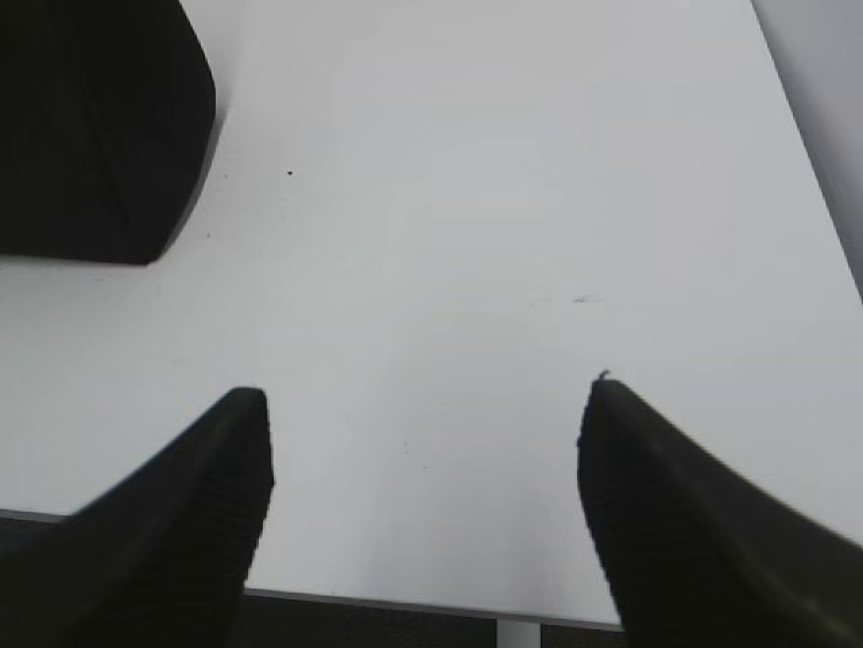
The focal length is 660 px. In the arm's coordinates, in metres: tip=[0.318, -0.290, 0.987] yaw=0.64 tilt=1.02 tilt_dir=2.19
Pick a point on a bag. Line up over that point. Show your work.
Bag: at (96, 135)
Going straight down, the gripper lands at: (400, 635)
Error right in the image ≈ -0.167 m
Error up in the image ≈ 0.229 m
Image right, in the arm's axes = (cos(yaw), sin(yaw)) = (cos(0.64), sin(0.64)) = (0.802, 0.597)
Image up, in the arm's axes = (-sin(yaw), cos(yaw)) = (-0.597, 0.802)
Move = error right × image right + error up × image up = -0.167 × (0.802, 0.597) + 0.229 × (-0.597, 0.802) = (-0.271, 0.084) m
Target = tip + move = (0.318, -0.290) + (-0.271, 0.084) = (0.047, -0.206) m
Distance to move = √((-0.271)² + 0.084²) = 0.284 m
Lined up before moving (within 0.02 m)? 0.284 ≥ 0.02, so no
